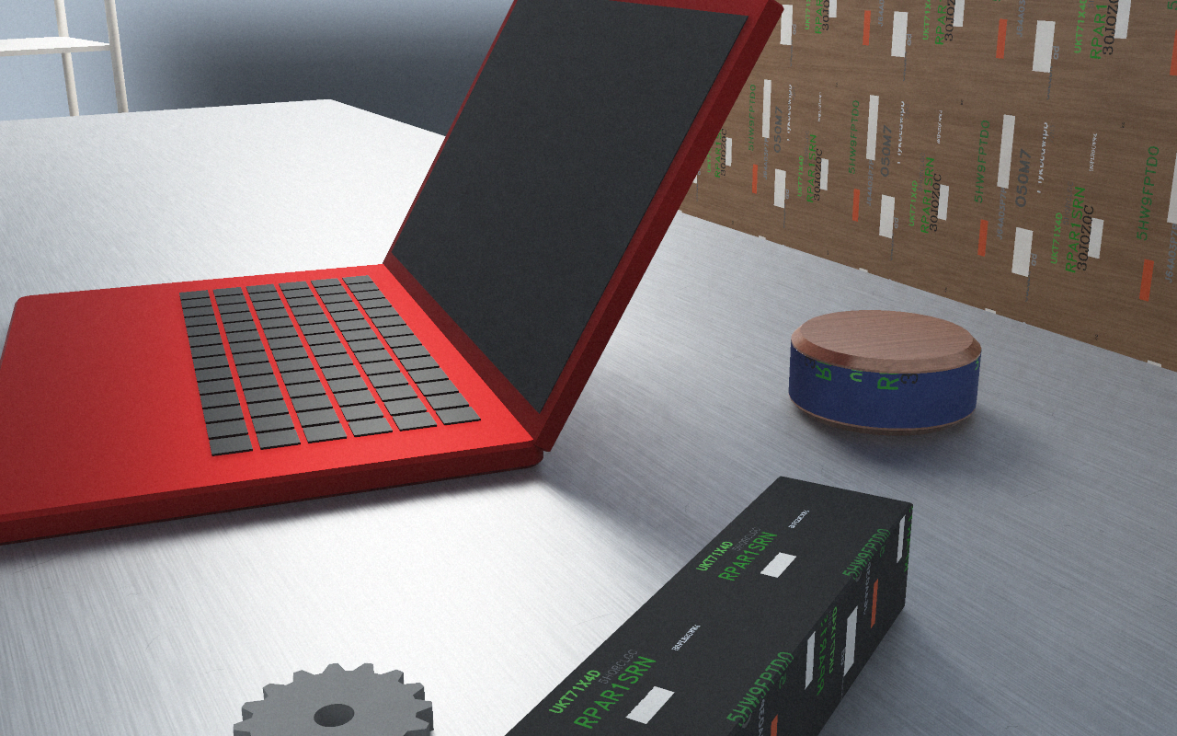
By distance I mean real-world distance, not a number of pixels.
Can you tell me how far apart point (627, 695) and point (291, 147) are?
3.740 feet

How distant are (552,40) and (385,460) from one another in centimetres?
29.6

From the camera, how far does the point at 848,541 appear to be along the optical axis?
373mm

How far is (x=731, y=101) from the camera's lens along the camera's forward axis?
19.77 inches

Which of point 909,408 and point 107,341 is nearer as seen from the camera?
point 909,408

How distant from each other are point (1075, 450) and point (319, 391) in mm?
332

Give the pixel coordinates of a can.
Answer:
(884,372)

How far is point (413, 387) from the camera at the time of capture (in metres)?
0.582

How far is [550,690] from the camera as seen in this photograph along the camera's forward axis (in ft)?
1.206

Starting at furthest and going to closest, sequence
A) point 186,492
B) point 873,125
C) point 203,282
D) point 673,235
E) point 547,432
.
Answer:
point 873,125 > point 673,235 > point 203,282 > point 547,432 > point 186,492

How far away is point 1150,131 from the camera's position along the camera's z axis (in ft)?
3.220

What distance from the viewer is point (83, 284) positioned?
810mm

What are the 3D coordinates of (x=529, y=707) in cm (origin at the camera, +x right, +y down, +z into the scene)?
(-1.7, 9.6, 35.9)

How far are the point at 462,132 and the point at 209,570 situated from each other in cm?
39.6

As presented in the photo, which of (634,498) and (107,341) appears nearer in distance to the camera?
(634,498)

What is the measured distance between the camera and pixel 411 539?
46.1 centimetres

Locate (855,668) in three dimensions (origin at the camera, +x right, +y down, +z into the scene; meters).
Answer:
(0.078, 0.087, 0.368)

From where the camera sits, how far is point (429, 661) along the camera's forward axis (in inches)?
15.06
